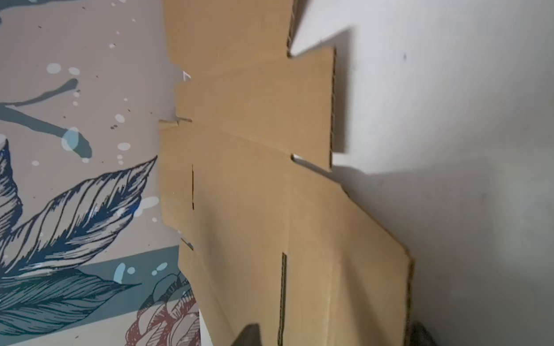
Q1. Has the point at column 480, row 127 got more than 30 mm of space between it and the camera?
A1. Yes

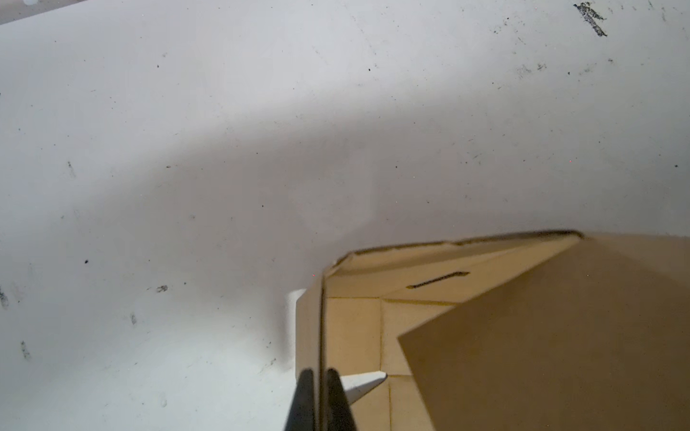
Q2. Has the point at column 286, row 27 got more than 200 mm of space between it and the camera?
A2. Yes

